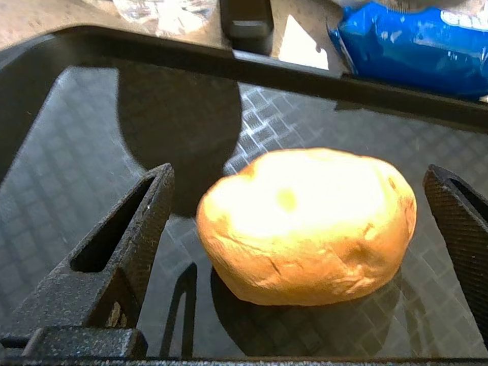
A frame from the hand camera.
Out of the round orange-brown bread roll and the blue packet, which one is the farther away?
blue packet
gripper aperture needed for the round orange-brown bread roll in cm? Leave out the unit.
8.0
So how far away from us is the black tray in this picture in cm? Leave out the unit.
18.4
